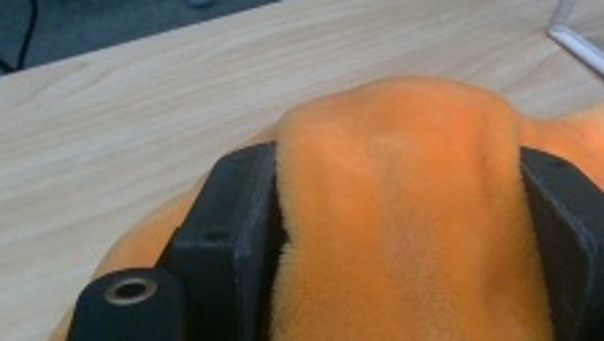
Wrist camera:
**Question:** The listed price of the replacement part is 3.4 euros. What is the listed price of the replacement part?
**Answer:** 3.4 euros

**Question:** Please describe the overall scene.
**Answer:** A fuzzy orange object sits between two black gripper jaws above a pale, wood-grained table. A dark bluish-grey area lies beyond the table at the upper left, and part of a light-coloured frame-like object is visible at the upper right.

**Question:** Which one is less deep in the scene, the orange soft toy at column 399, row 296 or the surface at column 25, row 312?
**Answer:** Comparing the orange soft toy at column 399, row 296 and the surface at column 25, row 312, the smaller distance from the camera belongs to the orange soft toy at column 399, row 296.

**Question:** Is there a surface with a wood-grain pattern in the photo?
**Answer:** Yes, a pale surface with a wood-grain pattern is visible.

**Question:** Depth-wise, which is further back, the surface at column 404, row 41 or the surface at column 488, row 161?
**Answer:** Of the two, the surface at column 404, row 41 and the surface at column 488, row 161, the farther is the surface at column 404, row 41.

**Question:** The surface at column 312, row 299 — depth?
**Answer:** The surface at column 312, row 299 lies at roughly 88 mm from the camera.

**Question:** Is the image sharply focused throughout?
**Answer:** No, the image is somewhat soft and lacks fine detail.

**Question:** From where this photo was taken, how far away is the surface at column 285, row 336?
**Answer:** Along the camera's viewing axis, the surface at column 285, row 336 is 85 mm out.

